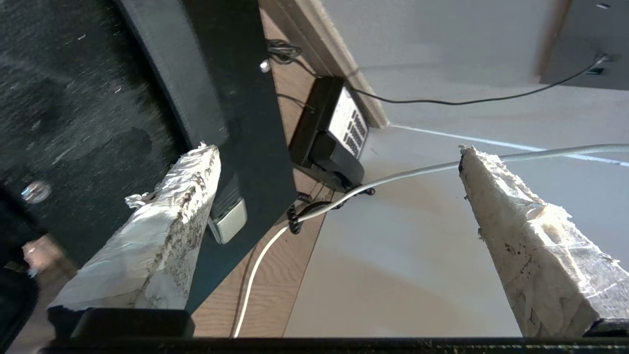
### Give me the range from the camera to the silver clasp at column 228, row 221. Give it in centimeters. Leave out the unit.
21.9

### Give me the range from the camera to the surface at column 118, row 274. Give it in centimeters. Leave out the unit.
6.9

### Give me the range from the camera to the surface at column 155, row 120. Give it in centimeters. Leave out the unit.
16.4

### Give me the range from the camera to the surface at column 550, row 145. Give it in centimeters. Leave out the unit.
51.8

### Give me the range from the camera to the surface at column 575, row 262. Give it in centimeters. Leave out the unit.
7.2

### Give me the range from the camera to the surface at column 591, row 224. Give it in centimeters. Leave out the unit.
49.5

